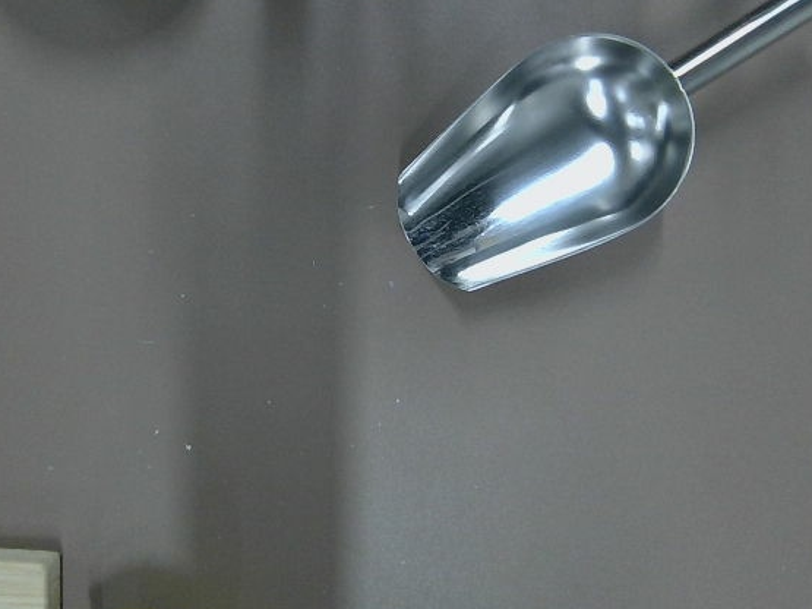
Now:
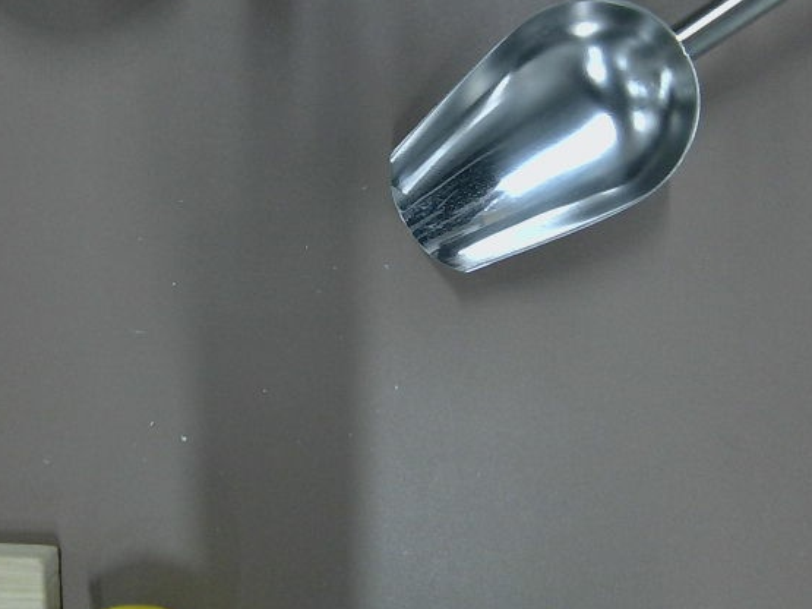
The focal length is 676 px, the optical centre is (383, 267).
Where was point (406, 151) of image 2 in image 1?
[412, 174]
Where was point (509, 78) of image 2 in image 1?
[513, 107]
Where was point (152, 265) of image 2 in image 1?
[162, 277]
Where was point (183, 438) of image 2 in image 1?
[187, 447]
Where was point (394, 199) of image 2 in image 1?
[400, 220]
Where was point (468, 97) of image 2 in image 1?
[474, 124]
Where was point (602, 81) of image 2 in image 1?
[601, 112]
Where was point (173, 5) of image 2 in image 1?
[189, 26]
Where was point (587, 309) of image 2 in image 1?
[583, 329]
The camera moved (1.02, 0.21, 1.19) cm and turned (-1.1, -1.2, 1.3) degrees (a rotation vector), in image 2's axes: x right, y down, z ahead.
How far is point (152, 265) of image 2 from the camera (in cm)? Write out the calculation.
In image 1: (162, 277)
Lens distortion: small
Corrected for the turn = (162, 277) rotated by (1.1, 1.2, -1.3) degrees = (178, 269)
Disparity in x = 178 - 152 = 26 px
Pixels from centre = 178 - 383 = -205 px
Depth = (focal length · move right - pixels from centre · move ahead) / disparity = (676 · 1.02 - (-205) · 1.19) / 26 = (689.52 - (-243.95)) / 26 = 933.47 / 26 = 35.9 cm
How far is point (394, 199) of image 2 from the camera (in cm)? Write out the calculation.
In image 1: (400, 220)
Lens distortion: small
Corrected for the turn = (400, 220) rotated by (1.1, 1.2, -1.3) degrees = (413, 206)
Disparity in x = 413 - 394 = 19 px
Pixels from centre = 413 - 383 = 30 px
Depth = (focal length · move right - pixels from centre · move ahead) / disparity = (676 · 1.02 - 30 · 1.19) / 19 = (689.52 - 35.7) / 19 = 653.82 / 19 = 34.4 cm
